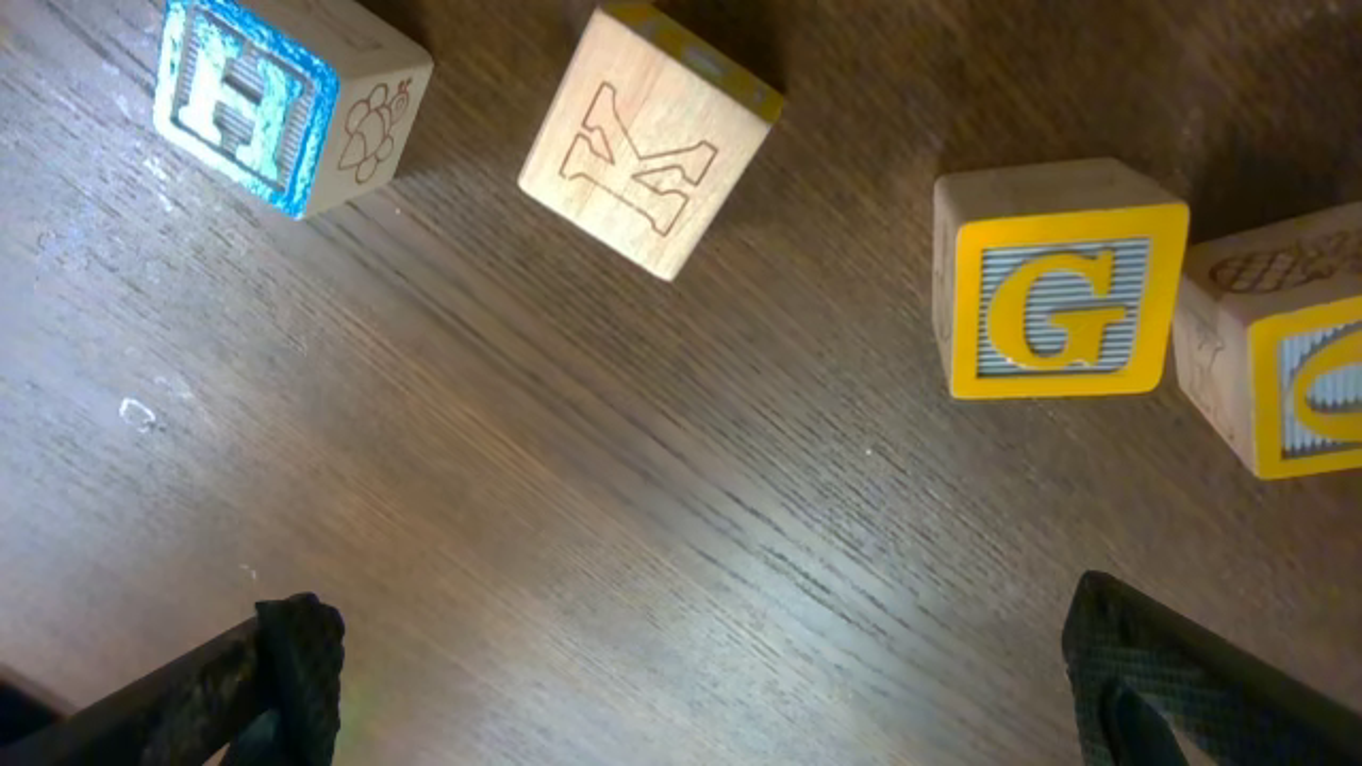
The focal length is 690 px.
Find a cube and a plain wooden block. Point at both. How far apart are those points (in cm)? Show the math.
Cube: pixel (1060, 235), depth ~ 10.0 cm
Plain wooden block: pixel (1269, 301), depth ~ 10.2 cm
Difference across the image ~ 3.4 cm
Depth difference = 10.2 - 10.0 = 0.2 cm
Straight-line distance = sqrt(difference across the image**2 + depth difference**2) = sqrt(3.4**2 + 0.2**2) = 3.4 cm
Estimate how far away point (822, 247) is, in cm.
13.7
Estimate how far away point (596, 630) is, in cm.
20.7
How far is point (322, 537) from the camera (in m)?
0.21
